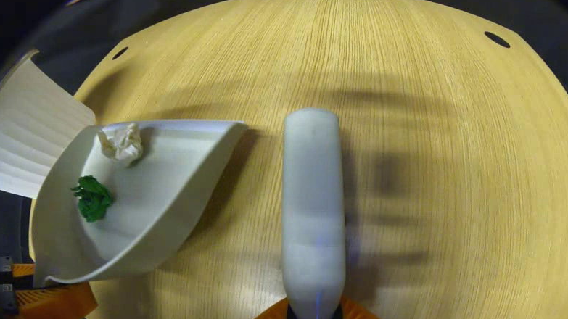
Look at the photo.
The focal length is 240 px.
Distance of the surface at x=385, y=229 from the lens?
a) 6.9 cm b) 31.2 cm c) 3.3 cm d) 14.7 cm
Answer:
d
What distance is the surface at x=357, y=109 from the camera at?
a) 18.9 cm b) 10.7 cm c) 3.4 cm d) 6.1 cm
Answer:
a
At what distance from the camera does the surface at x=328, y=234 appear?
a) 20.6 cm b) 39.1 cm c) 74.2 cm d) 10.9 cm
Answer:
d
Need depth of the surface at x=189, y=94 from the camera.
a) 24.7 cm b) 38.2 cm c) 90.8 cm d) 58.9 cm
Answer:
a
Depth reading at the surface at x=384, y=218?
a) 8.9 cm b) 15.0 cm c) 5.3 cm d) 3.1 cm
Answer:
b
